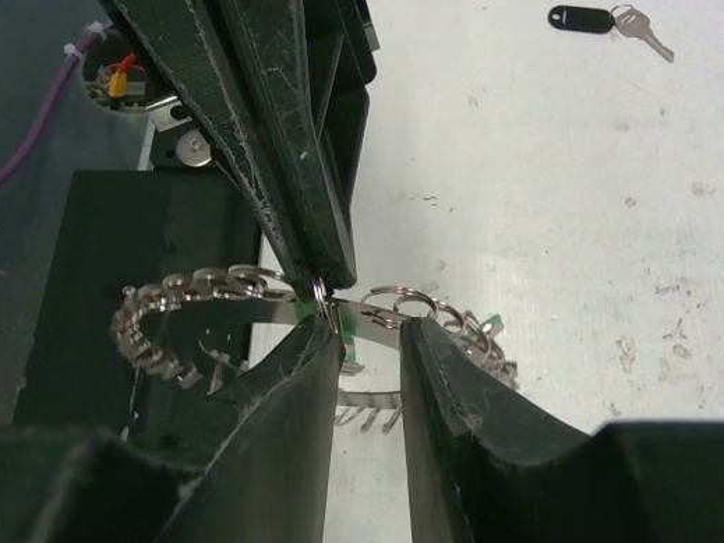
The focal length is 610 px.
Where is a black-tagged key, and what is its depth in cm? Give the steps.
Pixel: (590, 20)
Endpoints: (548, 16), (613, 22)
Span in pixels = √((613 − 548)² + (22 − 16)²) = 65 px
Actual span ≈ 4.8 cm
Depth = focal length × actual span / span in pixels = 610 × 4.8 / 65 = 45.0 cm
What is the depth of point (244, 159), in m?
0.145
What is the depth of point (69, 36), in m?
0.466
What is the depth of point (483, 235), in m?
0.391
